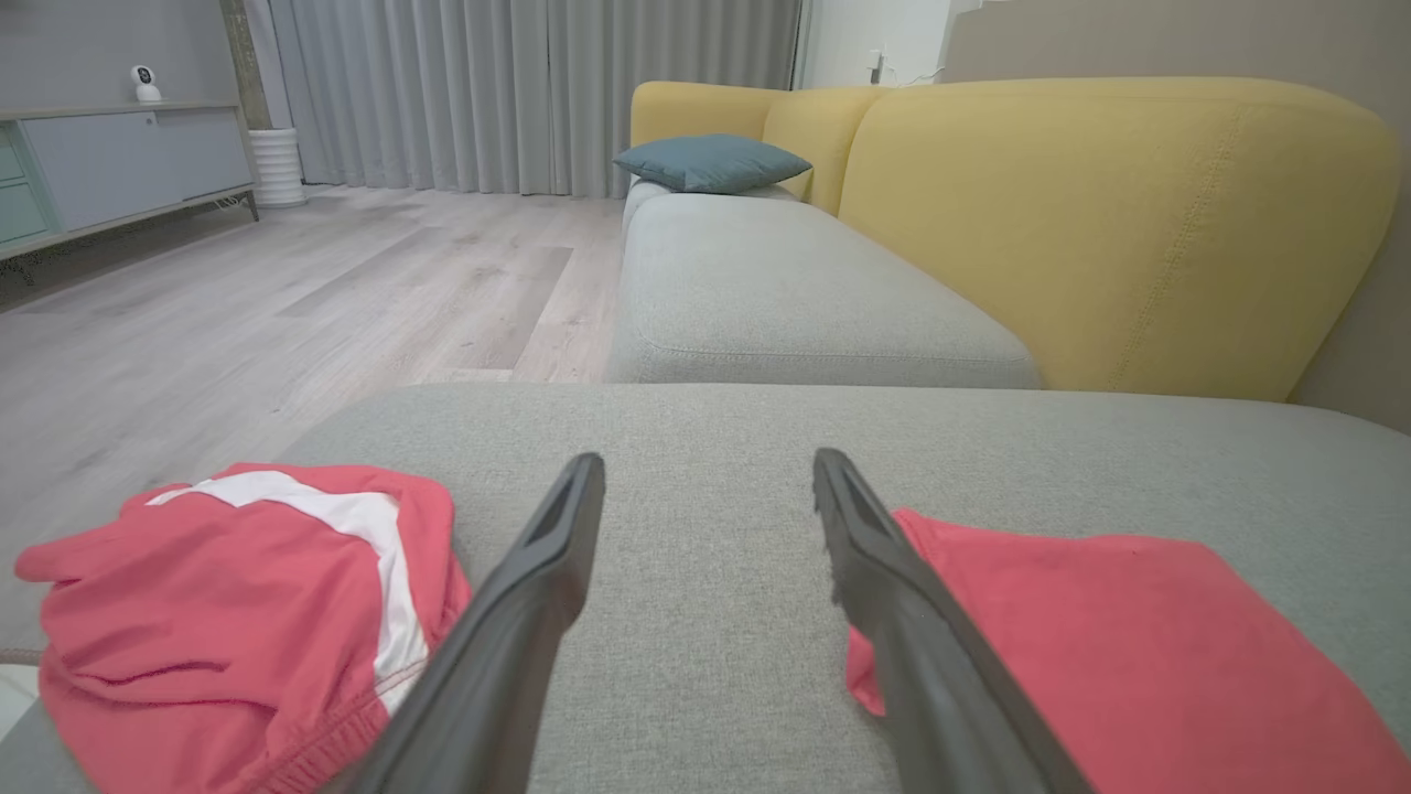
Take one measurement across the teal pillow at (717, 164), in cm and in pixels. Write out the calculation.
Actual size ≈ 64.0 cm
Endpoints: (615, 164), (809, 164)
Apparent size = 809 − 615 = 194 px
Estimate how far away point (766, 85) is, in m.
3.326
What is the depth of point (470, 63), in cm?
310.2
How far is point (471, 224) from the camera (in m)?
2.616
